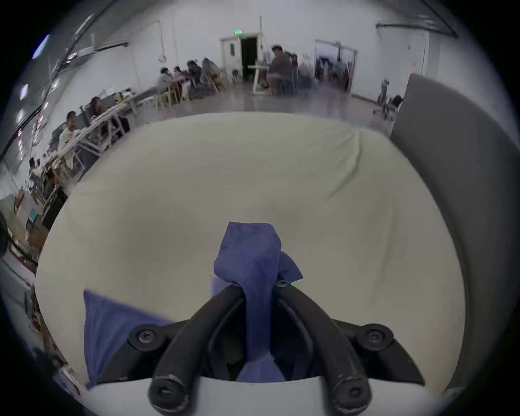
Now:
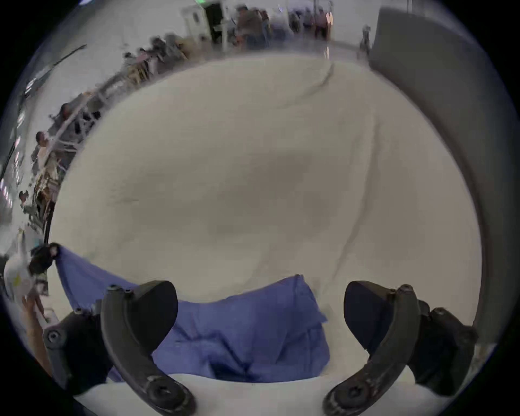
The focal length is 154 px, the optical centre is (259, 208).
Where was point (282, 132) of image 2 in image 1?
[318, 238]
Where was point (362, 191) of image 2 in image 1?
[369, 293]
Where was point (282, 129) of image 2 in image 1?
[318, 234]
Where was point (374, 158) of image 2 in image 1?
[382, 263]
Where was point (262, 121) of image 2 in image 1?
[302, 223]
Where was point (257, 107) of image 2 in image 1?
[298, 204]
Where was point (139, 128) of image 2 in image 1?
[178, 181]
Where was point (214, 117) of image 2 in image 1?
[259, 205]
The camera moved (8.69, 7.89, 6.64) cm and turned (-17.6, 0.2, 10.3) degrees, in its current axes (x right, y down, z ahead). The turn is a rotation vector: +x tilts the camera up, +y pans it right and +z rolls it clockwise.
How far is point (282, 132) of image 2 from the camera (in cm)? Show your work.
In image 1: (318, 238)
Lens distortion: too large to triangulate
Estimated depth ~ 24.9 cm
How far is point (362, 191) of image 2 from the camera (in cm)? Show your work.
In image 1: (369, 293)
Lens distortion: too large to triangulate
Estimated depth ~ 19.4 cm
